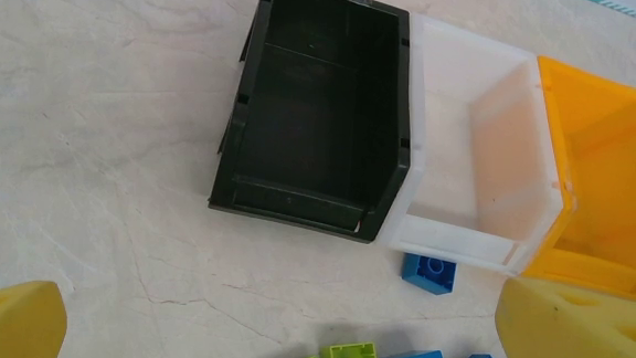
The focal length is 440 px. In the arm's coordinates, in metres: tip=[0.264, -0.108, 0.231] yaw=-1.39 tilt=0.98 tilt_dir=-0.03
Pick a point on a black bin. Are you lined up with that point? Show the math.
Black bin: at (316, 105)
Spot straight below the gripper: (177, 350)
Gap right in the picture ~ 0.098 m
Gap up in the picture ~ 0.193 m
Picture right, in the arm's axes = (cos(yaw), sin(yaw)) = (cos(-1.39), sin(-1.39)) = (0.180, -0.984)
Picture up, in the arm's axes = (-sin(yaw), cos(yaw)) = (0.984, 0.180)
Move = gap right * picture right + gap up * picture up = 0.098 * (0.180, -0.984) + 0.193 * (0.984, 0.180) = (0.208, -0.062) m
New position = tip + move = (0.264, -0.108) + (0.208, -0.062) = (0.472, -0.170) m
Length of the move = sqrt(0.208**2 + (-0.062)**2) = 0.217 m
Lined up (within 0.02 m)? 0.217 >= 0.02, so no
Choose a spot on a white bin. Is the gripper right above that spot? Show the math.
White bin: at (470, 160)
Spot straight below the gripper: (177, 350)
Gap right in the picture ~ 0.251 m
Gap up in the picture ~ 0.160 m
Picture right, in the arm's axes = (cos(yaw), sin(yaw)) = (cos(-1.39), sin(-1.39)) = (0.180, -0.984)
Picture up, in the arm's axes = (-sin(yaw), cos(yaw)) = (0.984, 0.180)
Move = gap right * picture right + gap up * picture up = 0.251 * (0.180, -0.984) + 0.160 * (0.984, 0.180) = (0.203, -0.218) m
New position = tip + move = (0.264, -0.108) + (0.203, -0.218) = (0.467, -0.326) m
Length of the move = sqrt(0.203**2 + (-0.218)**2) = 0.298 m
Lined up (within 0.02 m)? 0.298 >= 0.02, so no
